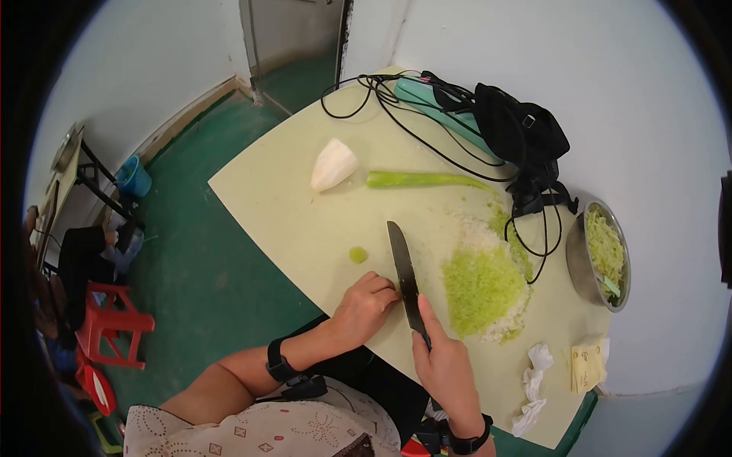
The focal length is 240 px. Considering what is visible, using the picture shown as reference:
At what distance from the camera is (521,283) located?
0.329 meters

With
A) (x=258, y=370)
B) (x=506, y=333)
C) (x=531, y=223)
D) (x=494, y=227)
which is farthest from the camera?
(x=531, y=223)

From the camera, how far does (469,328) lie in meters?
0.334

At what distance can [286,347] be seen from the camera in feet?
0.886

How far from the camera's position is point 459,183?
0.434 meters

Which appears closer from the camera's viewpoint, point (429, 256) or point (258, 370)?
point (258, 370)

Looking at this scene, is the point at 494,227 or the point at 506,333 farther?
the point at 494,227

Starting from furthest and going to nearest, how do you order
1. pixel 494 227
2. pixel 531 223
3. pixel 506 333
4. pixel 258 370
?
pixel 531 223
pixel 494 227
pixel 506 333
pixel 258 370

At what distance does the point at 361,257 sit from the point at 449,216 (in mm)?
176

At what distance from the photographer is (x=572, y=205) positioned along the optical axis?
50.5 cm

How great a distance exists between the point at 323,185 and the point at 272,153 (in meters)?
0.132

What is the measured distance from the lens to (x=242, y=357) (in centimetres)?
26.1

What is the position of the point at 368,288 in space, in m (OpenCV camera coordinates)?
(-0.017, 0.073, 0.290)

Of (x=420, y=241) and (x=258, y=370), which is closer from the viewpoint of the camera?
(x=258, y=370)

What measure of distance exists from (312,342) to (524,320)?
1.233ft

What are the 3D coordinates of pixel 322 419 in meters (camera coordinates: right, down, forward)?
(-0.070, 0.226, 0.206)

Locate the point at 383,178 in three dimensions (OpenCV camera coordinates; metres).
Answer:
(0.003, -0.088, 0.389)

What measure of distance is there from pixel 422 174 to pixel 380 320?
0.263 m

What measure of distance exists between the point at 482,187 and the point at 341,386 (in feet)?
1.628

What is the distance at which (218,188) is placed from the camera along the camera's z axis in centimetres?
34.5

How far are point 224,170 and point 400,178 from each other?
0.330 m

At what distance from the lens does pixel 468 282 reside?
352mm

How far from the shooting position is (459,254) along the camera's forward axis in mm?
379
